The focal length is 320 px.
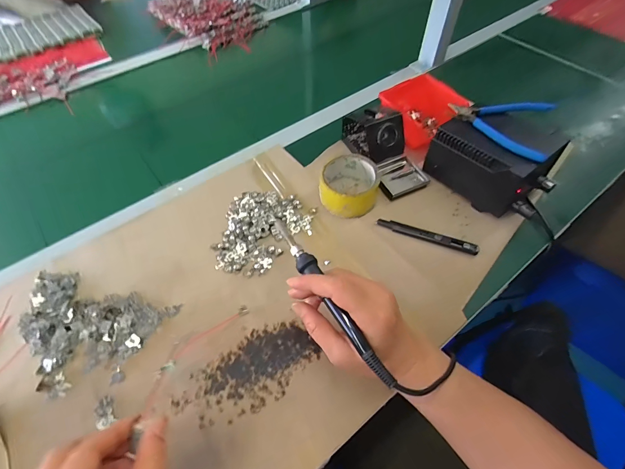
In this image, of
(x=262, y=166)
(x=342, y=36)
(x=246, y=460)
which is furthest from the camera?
(x=342, y=36)

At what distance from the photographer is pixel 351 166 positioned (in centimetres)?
49.4

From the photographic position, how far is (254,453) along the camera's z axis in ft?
1.04

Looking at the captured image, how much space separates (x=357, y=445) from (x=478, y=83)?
2.988 feet

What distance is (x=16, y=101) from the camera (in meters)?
0.65

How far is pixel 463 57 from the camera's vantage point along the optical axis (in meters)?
0.86

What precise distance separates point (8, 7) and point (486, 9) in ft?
6.27

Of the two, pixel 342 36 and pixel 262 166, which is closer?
pixel 262 166

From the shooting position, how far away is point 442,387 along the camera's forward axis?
1.034ft

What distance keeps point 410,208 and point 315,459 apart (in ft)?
1.12

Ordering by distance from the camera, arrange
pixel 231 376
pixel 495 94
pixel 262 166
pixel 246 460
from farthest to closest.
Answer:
1. pixel 495 94
2. pixel 262 166
3. pixel 231 376
4. pixel 246 460

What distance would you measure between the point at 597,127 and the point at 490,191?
33.9 cm

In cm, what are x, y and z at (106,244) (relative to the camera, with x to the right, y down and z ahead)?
(-29.5, 1.4, 45.4)

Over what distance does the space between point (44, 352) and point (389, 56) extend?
1.78m

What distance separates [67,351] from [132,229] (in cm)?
17.4

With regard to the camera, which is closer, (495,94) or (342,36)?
(495,94)

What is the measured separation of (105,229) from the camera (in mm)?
470

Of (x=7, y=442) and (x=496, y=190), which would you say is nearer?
(x=7, y=442)

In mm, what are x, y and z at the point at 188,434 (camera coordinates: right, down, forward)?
(-127, 204, 325)

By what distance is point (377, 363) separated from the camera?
0.27 m

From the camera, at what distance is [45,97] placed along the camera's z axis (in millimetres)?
654

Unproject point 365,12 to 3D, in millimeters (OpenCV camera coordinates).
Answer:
(248, -1032, 1480)

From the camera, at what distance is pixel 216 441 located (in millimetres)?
322
